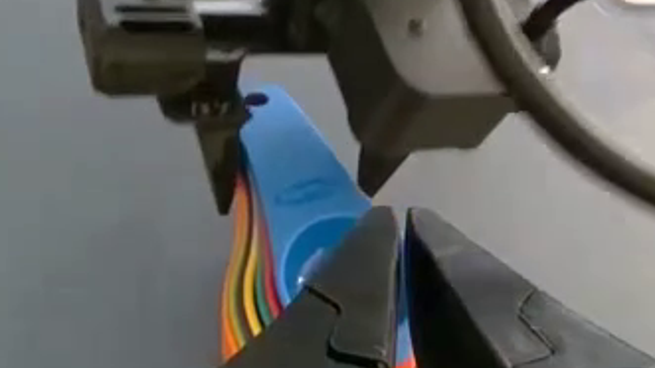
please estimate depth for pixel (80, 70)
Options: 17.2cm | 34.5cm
34.5cm
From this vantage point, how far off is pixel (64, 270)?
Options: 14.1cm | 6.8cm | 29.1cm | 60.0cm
29.1cm
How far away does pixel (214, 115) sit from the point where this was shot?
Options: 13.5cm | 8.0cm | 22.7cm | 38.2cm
22.7cm
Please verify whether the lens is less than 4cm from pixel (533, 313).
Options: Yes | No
No
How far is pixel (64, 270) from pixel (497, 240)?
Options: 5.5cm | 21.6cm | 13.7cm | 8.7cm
21.6cm
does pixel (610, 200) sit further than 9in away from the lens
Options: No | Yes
Yes
